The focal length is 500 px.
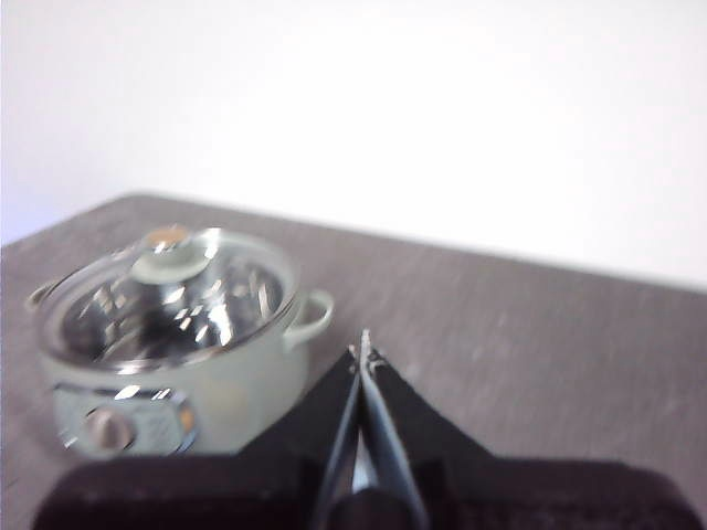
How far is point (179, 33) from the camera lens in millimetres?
882

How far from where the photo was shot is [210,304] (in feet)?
1.879

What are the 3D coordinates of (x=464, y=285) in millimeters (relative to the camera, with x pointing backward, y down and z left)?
(-754, 33, -155)

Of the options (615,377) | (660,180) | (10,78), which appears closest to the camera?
(615,377)

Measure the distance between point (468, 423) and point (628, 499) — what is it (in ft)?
1.593

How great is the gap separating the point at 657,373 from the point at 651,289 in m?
0.205

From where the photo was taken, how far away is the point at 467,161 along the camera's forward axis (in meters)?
0.797

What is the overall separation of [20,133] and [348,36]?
0.861m

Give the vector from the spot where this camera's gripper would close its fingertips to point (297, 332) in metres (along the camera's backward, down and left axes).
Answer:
(-0.323, 0.038, 0.059)

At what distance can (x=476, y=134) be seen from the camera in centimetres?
77.0

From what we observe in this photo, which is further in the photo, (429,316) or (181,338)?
(429,316)

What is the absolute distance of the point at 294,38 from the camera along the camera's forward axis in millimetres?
810

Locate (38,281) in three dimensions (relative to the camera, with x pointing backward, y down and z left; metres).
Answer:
(-0.778, 0.027, 0.504)

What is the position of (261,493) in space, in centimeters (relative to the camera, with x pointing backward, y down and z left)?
(-5.3, 2.4, 1.1)

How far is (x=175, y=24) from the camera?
0.876m

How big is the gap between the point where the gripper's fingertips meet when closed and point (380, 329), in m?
0.530

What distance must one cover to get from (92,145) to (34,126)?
0.166 meters

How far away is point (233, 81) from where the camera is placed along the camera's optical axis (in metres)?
0.890

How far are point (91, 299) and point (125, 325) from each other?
0.148 ft

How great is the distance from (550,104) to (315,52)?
1.232 ft

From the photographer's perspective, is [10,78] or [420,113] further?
[10,78]

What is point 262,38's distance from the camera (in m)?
0.831

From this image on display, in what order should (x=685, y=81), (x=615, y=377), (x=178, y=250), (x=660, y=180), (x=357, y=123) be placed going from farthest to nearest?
(x=357, y=123) → (x=660, y=180) → (x=685, y=81) → (x=615, y=377) → (x=178, y=250)

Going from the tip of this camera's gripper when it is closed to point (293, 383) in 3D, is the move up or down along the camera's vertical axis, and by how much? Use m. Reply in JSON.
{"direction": "down", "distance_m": 0.091}

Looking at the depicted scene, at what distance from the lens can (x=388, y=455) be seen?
9.2 cm

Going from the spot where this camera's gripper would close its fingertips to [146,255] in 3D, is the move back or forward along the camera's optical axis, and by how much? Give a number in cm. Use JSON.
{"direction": "forward", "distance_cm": 33.0}

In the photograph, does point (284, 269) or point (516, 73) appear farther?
point (516, 73)
